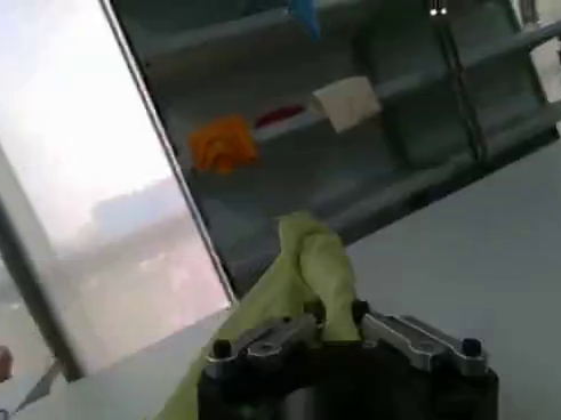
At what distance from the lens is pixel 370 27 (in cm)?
151.1

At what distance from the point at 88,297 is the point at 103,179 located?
1.616ft

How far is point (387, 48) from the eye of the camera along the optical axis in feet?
4.932

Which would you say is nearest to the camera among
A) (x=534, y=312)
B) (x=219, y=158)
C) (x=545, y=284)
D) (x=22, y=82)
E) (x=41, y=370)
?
(x=534, y=312)

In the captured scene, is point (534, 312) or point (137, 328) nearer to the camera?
point (534, 312)

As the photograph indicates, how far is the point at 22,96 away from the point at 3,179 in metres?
0.332

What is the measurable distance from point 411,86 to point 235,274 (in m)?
0.909

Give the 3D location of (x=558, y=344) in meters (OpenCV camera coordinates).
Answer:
(0.192, 0.093, 0.242)

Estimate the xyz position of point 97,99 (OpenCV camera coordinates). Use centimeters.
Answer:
(-73.7, -44.7, 159.4)

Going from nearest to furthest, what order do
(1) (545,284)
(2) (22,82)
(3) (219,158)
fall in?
1. (1) (545,284)
2. (3) (219,158)
3. (2) (22,82)

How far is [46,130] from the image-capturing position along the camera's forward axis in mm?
1569

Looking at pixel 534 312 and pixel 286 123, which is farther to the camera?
pixel 286 123

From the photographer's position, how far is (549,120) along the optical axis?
1501 millimetres

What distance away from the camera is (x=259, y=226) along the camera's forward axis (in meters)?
1.550

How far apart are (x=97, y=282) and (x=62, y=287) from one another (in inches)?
5.20

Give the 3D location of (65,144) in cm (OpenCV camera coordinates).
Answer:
(-85.6, -26.3, 158.2)

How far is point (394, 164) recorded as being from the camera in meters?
1.700

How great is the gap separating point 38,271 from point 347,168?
1.339 m

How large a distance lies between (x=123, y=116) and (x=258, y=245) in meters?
0.817

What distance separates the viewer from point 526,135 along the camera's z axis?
4.799 ft

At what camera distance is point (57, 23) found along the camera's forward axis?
1.557 metres

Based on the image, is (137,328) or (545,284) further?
(137,328)

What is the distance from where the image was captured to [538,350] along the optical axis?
0.244 m
